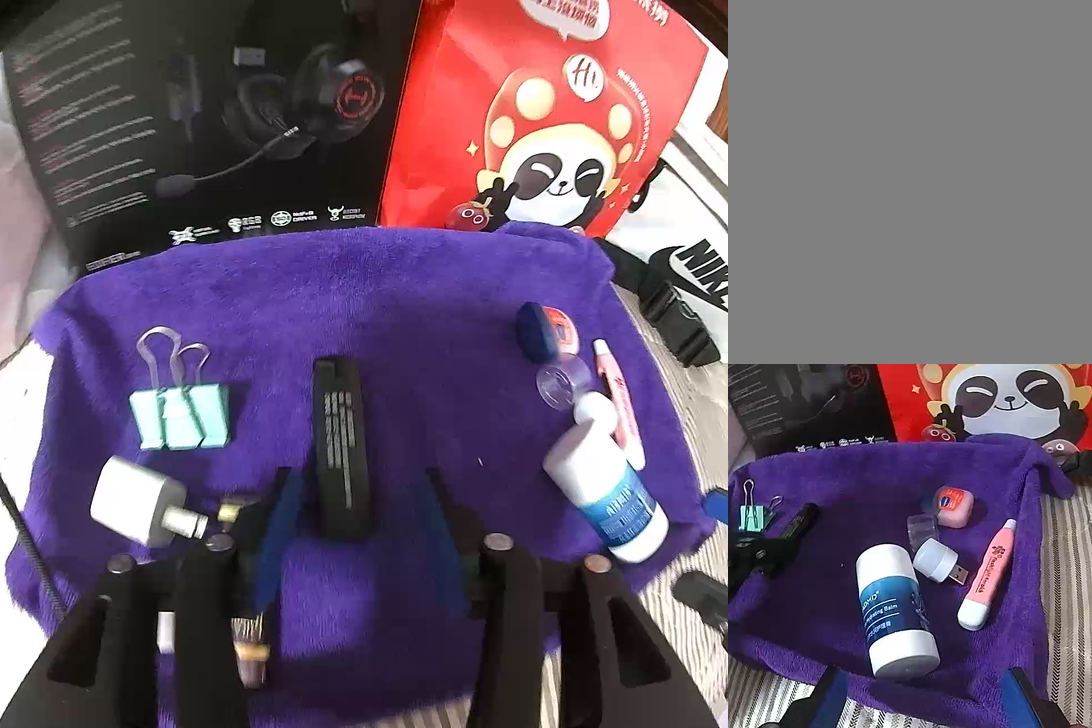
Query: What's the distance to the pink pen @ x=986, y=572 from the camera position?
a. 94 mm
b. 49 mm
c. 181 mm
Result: c
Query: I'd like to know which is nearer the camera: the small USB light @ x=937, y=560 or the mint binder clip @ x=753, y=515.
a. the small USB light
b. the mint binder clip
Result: a
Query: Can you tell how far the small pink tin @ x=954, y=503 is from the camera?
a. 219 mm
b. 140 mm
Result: a
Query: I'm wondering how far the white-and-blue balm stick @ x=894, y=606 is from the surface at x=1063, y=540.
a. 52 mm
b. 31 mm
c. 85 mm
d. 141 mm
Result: d
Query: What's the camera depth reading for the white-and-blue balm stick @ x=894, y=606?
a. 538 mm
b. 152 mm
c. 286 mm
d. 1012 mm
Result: b
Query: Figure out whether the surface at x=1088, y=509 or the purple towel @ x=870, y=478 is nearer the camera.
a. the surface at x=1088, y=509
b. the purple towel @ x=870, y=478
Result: a
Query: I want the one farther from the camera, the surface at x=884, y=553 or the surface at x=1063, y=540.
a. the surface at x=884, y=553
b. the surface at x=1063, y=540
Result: b
